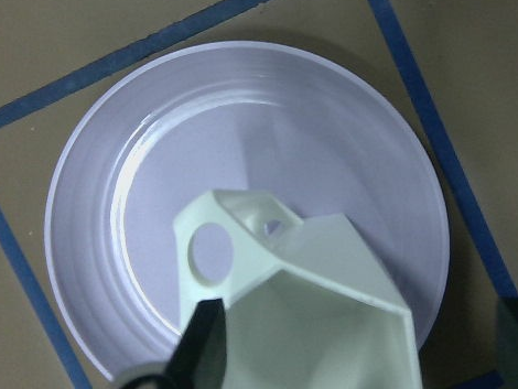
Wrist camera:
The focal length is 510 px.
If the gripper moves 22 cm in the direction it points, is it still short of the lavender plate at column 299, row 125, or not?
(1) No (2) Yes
1
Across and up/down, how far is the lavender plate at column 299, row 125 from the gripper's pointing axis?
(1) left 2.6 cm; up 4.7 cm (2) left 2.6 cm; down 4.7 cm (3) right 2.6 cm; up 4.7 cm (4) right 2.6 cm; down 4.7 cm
1
